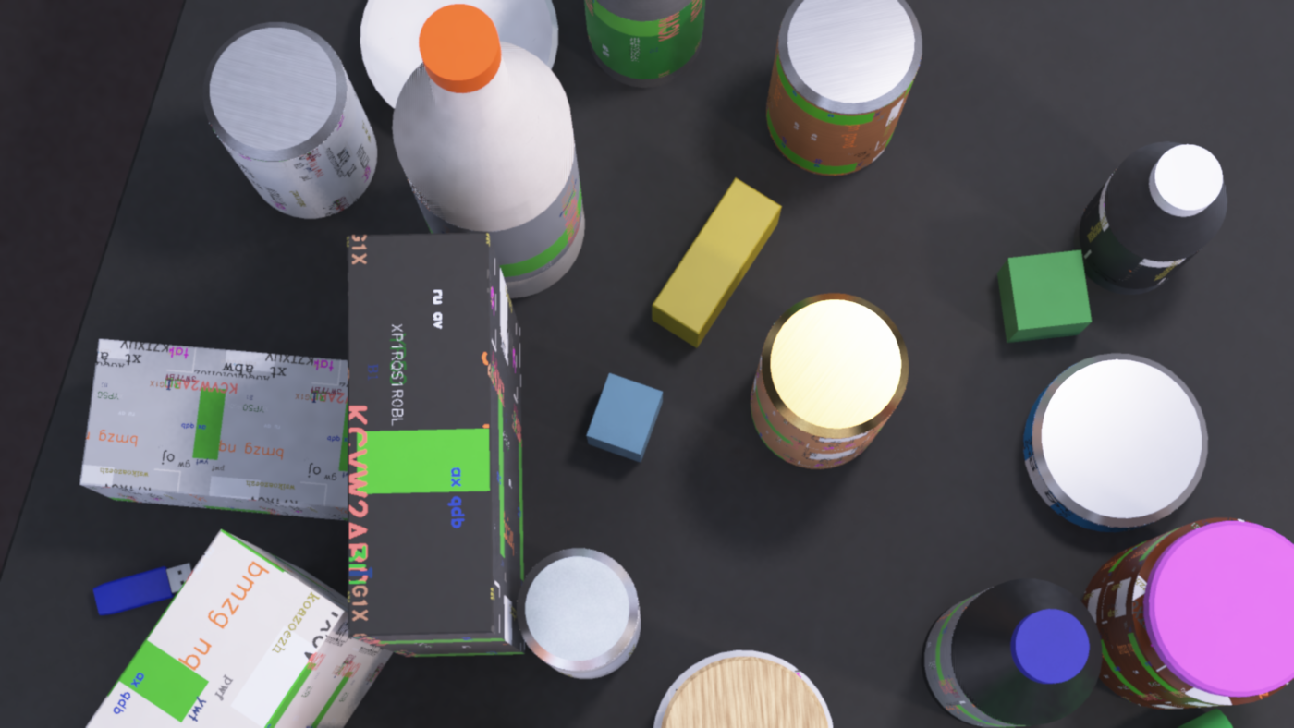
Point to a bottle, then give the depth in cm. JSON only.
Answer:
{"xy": [492, 148], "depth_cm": 91.2}

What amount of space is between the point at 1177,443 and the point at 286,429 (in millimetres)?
425

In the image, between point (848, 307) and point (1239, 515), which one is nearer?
point (848, 307)

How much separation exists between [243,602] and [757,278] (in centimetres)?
35.2

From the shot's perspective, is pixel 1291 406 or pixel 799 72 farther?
pixel 1291 406

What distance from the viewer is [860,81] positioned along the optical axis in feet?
3.35

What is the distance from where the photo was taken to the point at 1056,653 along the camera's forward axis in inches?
35.97

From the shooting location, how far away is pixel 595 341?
112.6cm

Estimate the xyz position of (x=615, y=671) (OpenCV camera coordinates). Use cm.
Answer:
(-1.6, 15.0, 109.9)

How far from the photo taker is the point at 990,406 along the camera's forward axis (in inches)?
44.09

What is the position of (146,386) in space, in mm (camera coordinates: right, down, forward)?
(-235, 11, 1053)

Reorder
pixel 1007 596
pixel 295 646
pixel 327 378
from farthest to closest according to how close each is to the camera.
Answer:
pixel 327 378 > pixel 1007 596 > pixel 295 646

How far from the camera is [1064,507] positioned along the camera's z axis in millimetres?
1084

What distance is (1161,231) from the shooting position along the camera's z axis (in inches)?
40.44

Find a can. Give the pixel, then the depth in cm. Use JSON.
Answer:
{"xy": [579, 612], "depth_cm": 97.0}

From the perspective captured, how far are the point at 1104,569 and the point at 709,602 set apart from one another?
0.630 ft

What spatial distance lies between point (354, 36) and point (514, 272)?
0.17 metres

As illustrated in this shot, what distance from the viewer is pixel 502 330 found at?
98.7 centimetres

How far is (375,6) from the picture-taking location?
1132mm
